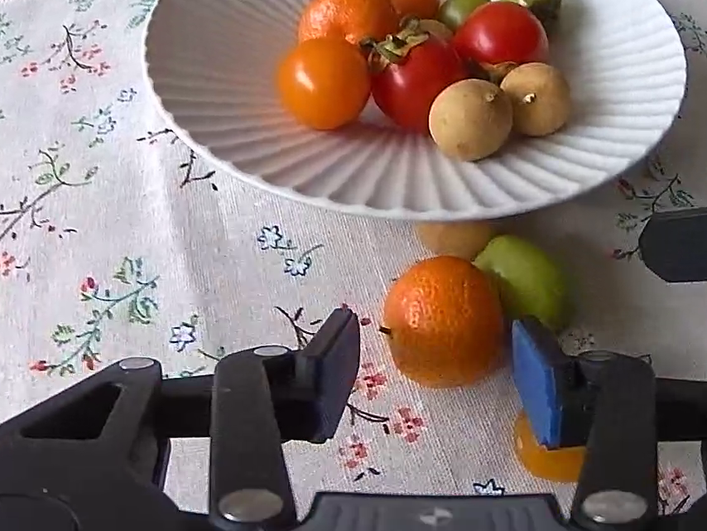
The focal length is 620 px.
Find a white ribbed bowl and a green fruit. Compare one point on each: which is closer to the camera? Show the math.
White ribbed bowl: pixel (220, 30), depth ~ 22.8 cm
Green fruit: pixel (533, 284), depth ~ 17.1 cm
Comparison: 17.1 < 22.8
Closer: green fruit
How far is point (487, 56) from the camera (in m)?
0.215
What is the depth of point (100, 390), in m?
0.083
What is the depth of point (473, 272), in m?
0.163
